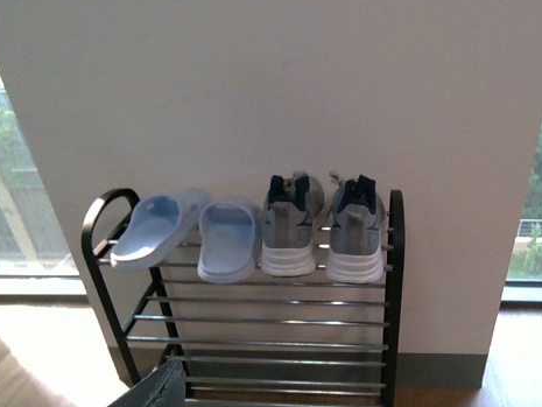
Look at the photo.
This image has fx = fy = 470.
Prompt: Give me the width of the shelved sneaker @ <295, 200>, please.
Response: 73 mm

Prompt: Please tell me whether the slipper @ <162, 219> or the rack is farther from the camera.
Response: The rack

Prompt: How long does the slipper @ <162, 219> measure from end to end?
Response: 172 mm

